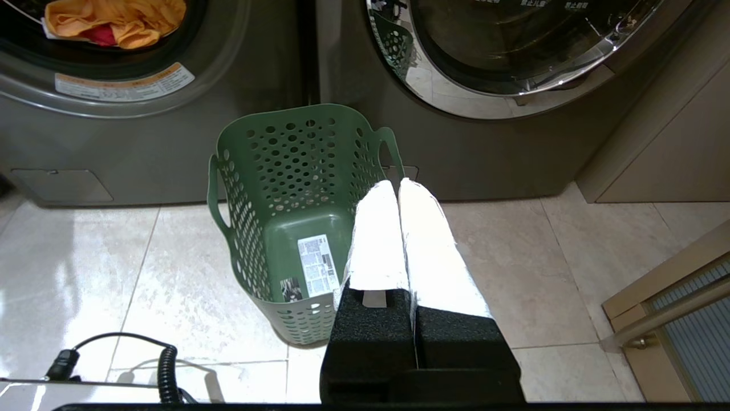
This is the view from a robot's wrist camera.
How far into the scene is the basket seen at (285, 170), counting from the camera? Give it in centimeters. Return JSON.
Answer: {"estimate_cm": 80.3}
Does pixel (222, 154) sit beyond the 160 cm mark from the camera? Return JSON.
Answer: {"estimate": false}
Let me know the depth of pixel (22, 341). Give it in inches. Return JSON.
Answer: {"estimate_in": 28.4}
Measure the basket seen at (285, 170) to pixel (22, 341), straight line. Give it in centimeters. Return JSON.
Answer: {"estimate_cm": 61.0}
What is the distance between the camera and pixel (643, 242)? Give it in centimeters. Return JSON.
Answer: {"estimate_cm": 94.8}
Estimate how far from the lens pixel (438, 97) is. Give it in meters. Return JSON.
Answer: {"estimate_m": 0.686}
